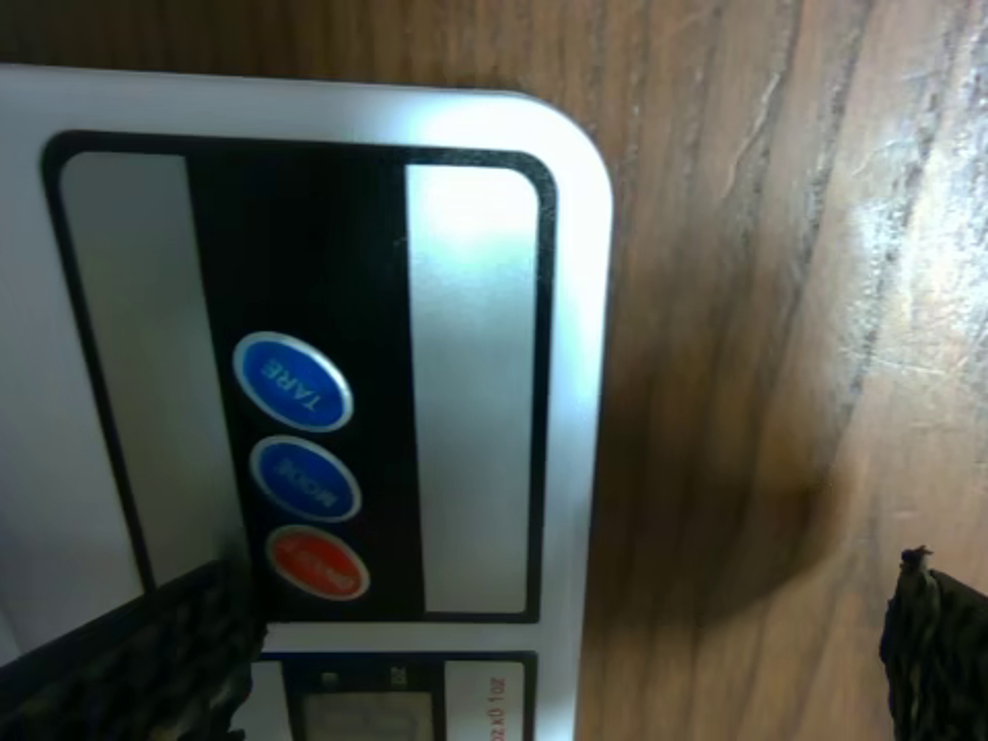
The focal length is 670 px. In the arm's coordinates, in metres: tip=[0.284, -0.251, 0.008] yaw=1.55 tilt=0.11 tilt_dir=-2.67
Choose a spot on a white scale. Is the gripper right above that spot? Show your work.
White scale: at (258, 274)
Where the gripper would land: (571, 585)
Error right in the picture ≈ -0.037 m
Error up in the picture ≈ 0.047 m
Picture right, in the arm's axes = (cos(yaw), sin(yaw)) = (cos(1.55), sin(1.55)) = (0.021, 1.000)
Picture up, in the arm's axes = (-sin(yaw), cos(yaw)) = (-1.000, 0.021)
Move = error right * picture right + error up * picture up = -0.037 * (0.021, 1.000) + 0.047 * (-1.000, 0.021) = (-0.048, -0.036) m
Goal = tip + move = (0.284, -0.251) + (-0.048, -0.036) = (0.236, -0.287) m
Distance to move = sqrt((-0.048)^2 + (-0.036)^2) = 0.060 m
Lined up (within 0.02 m)? 0.060 >= 0.02, so no
